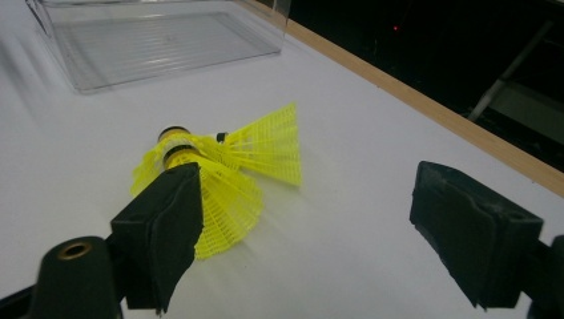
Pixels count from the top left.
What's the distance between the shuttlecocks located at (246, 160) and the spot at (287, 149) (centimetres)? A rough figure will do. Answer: Straight line: 4 centimetres.
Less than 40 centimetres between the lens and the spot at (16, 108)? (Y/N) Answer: Y
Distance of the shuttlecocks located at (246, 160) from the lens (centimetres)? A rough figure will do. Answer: It's about 21 centimetres away.
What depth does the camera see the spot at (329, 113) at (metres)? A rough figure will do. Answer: About 0.32 metres.
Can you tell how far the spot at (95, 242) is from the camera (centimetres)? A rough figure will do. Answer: The camera is 6 centimetres from the spot at (95, 242).
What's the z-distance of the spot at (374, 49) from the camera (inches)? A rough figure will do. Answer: Roughly 70 inches from the viewpoint.
